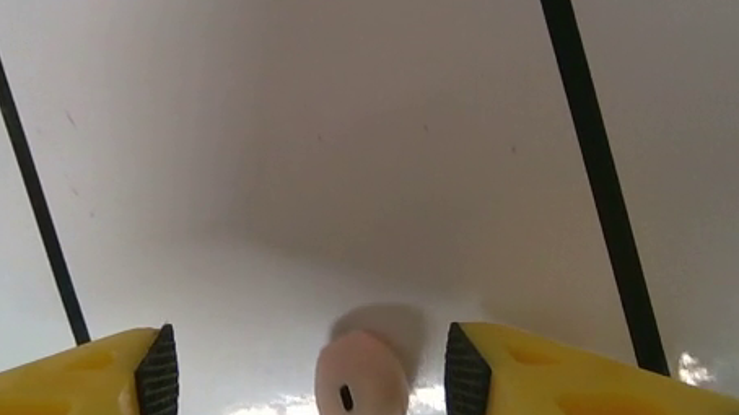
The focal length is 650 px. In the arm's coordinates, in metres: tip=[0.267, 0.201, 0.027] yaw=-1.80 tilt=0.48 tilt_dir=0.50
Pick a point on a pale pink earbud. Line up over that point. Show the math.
Pale pink earbud: at (358, 376)
Going straight down, the gripper lands at: (342, 313)
Gap right in the picture ≈ 0.003 m
Gap up in the picture ≈ -0.010 m
Picture right, in the arm's axes = (cos(yaw), sin(yaw)) = (cos(-1.80), sin(-1.80)) = (-0.227, -0.974)
Picture up, in the arm's axes = (-sin(yaw), cos(yaw)) = (0.974, -0.227)
Move = gap right × picture right + gap up × picture up = 0.003 × (-0.227, -0.974) + (-0.010) × (0.974, -0.227) = (-0.010, -0.001) m
Goal = tip + move = (0.267, 0.201) + (-0.010, -0.001) = (0.257, 0.200) m
Length of the move = √((-0.010)² + (-0.001)²) = 0.010 m
Lined up before the move (within 0.02 m)? 0.010 < 0.02, so yes
